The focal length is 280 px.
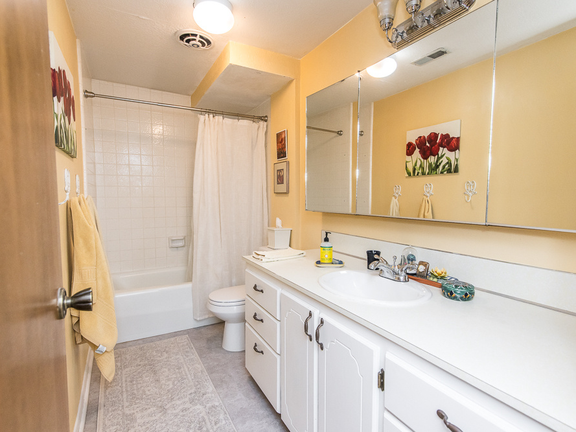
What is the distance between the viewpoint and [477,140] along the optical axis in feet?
3.63

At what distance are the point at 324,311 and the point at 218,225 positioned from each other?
1.72m

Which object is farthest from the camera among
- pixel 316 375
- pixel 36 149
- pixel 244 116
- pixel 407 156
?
pixel 244 116

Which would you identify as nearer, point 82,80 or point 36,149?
point 36,149

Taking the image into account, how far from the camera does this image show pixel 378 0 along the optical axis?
144cm

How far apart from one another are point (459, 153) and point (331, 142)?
87cm

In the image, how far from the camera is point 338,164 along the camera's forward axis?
185 centimetres

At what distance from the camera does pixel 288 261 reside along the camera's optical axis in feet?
5.69

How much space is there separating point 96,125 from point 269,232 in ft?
6.94

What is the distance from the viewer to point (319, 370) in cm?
115

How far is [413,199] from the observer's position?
4.47 ft

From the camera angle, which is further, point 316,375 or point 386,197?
point 386,197

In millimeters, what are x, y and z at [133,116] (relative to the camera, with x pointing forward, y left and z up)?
(3021, 1597, 1037)

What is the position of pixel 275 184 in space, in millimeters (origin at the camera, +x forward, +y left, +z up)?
(2623, 114, 291)

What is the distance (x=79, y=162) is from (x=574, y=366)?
260cm

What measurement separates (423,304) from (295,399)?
77cm

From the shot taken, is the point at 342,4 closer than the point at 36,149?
No

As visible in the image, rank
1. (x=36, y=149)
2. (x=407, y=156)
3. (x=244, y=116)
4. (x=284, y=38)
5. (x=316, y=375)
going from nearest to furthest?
1. (x=36, y=149)
2. (x=316, y=375)
3. (x=407, y=156)
4. (x=284, y=38)
5. (x=244, y=116)

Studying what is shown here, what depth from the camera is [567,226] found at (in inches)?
34.4

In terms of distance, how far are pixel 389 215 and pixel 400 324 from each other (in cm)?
74

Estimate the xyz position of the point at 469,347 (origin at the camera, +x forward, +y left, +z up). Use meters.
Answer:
(0.73, -0.47, -0.34)

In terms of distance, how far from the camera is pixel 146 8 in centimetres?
168

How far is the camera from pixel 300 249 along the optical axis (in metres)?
2.31
